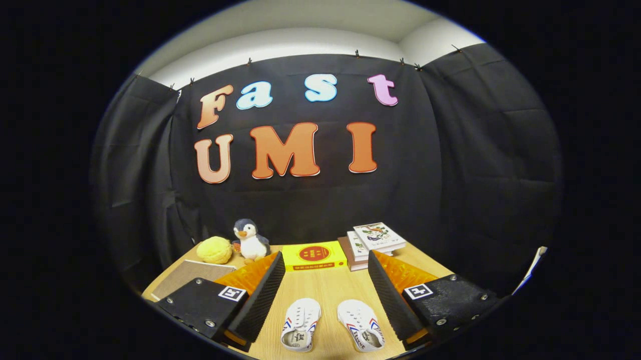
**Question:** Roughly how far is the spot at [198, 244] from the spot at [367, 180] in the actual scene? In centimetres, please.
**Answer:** 108 centimeters

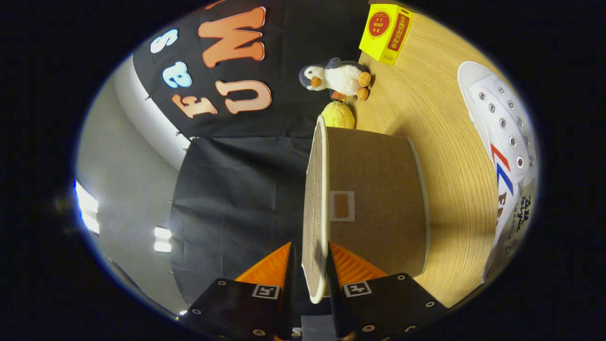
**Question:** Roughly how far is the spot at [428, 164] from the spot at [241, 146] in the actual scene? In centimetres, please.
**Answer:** 117 centimeters

